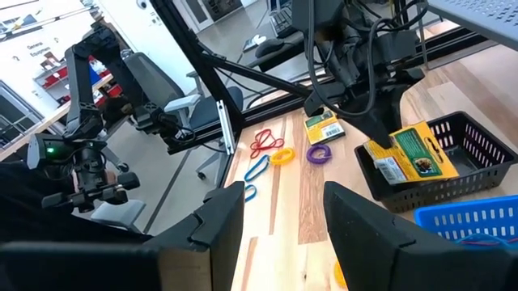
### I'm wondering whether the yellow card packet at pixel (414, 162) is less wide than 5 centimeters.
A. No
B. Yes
A

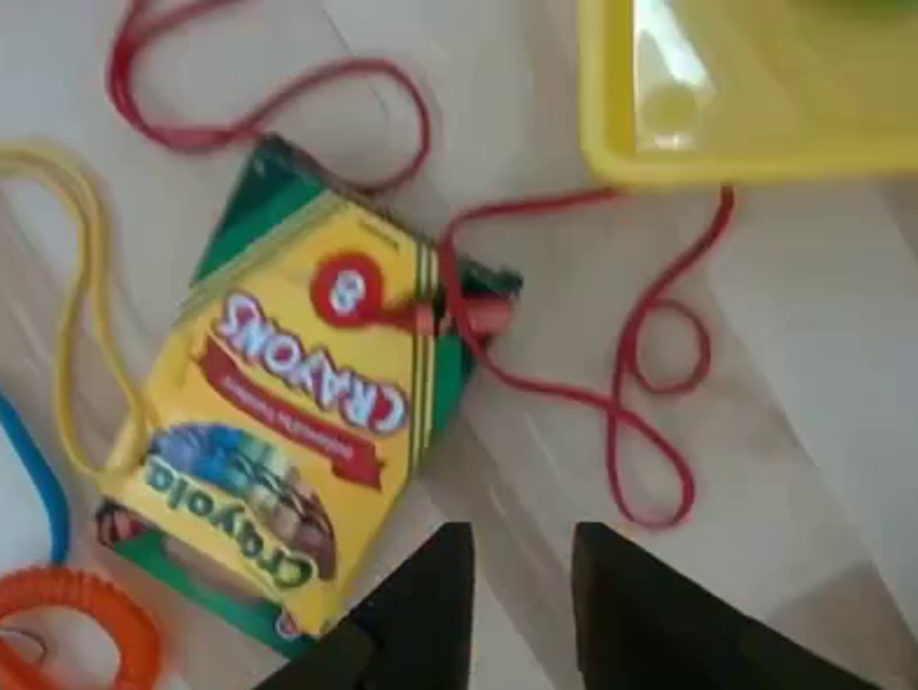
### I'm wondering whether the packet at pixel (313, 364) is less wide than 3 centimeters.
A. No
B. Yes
A

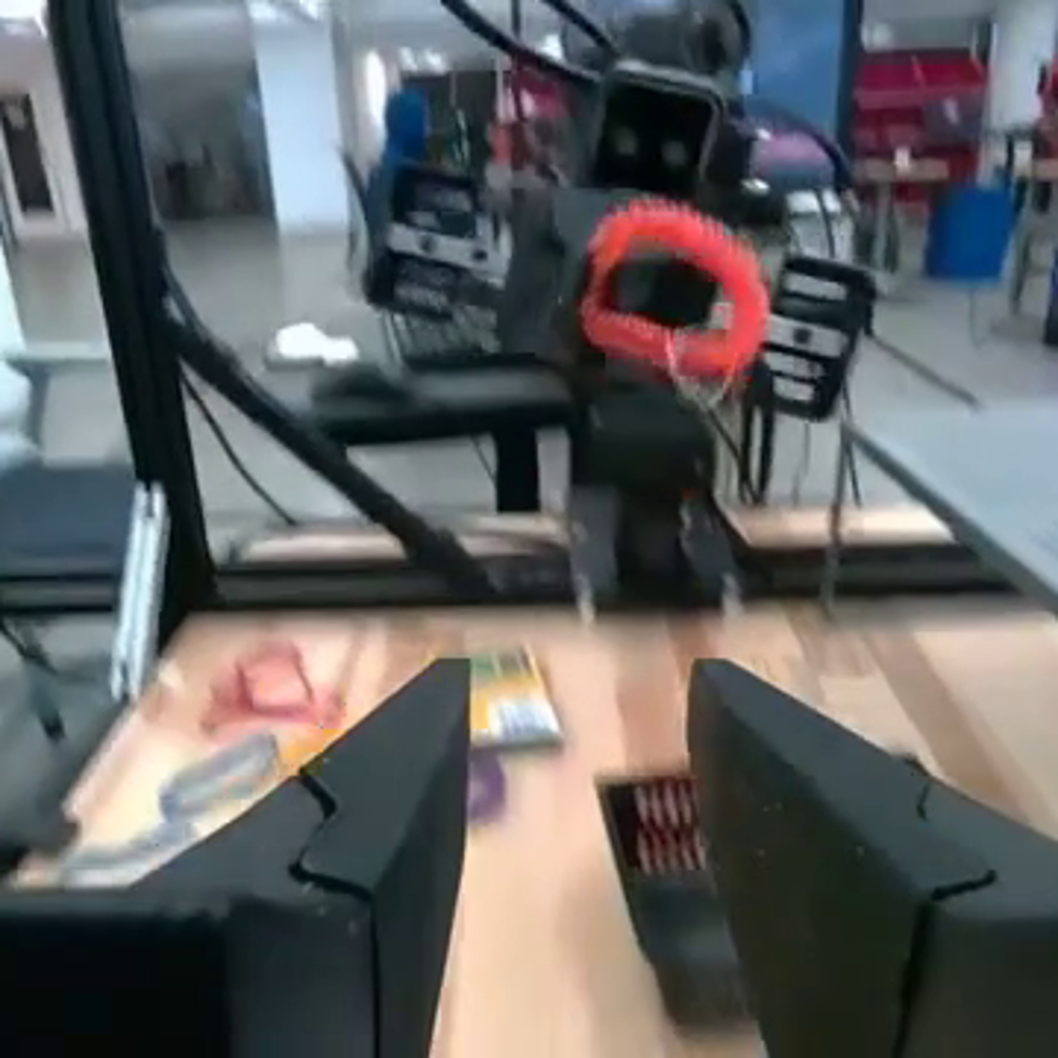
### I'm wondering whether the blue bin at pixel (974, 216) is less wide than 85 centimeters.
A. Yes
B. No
A

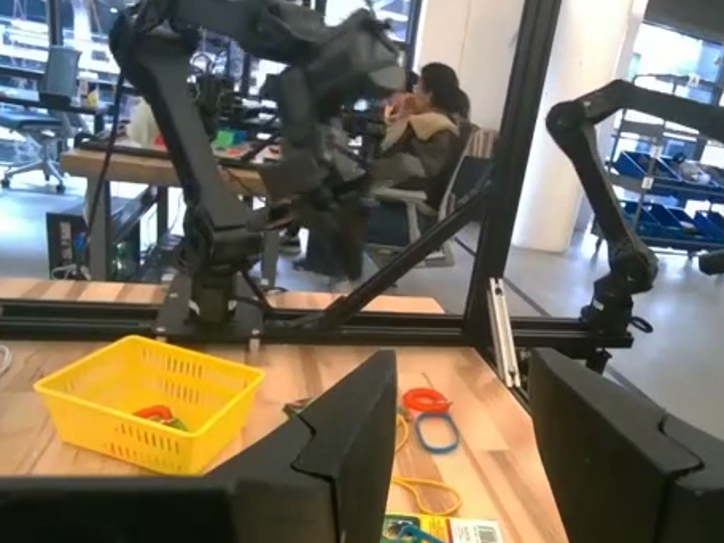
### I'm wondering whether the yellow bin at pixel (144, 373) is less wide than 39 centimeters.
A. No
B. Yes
B

